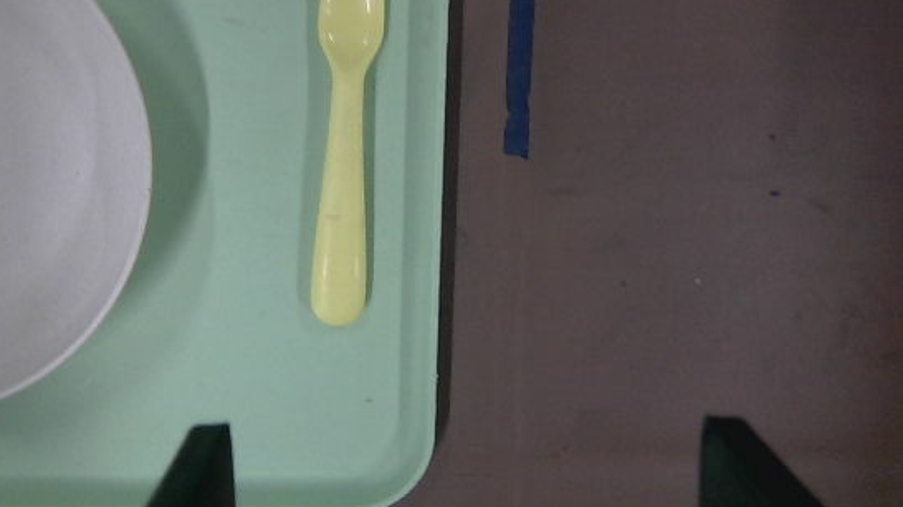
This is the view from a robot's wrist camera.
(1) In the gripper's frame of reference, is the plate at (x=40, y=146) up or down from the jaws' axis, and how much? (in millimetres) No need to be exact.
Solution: up 50
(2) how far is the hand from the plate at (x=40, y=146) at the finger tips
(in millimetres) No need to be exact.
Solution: 216
